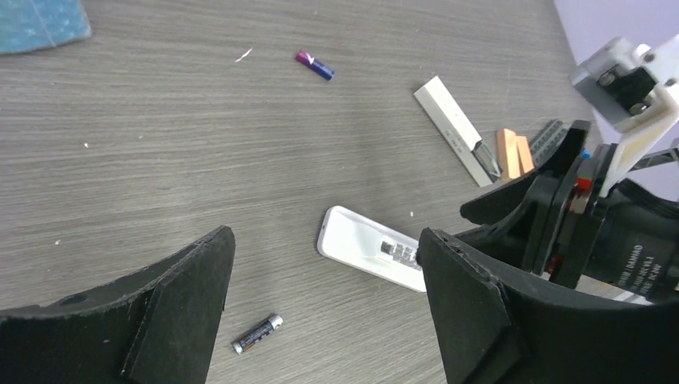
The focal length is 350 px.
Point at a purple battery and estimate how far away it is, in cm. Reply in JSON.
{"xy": [305, 58], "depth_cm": 36.0}
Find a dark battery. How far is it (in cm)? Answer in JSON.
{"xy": [272, 323], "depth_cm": 27.9}
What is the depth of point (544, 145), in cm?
53.8
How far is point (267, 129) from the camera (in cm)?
32.9
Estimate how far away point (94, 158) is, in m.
0.26
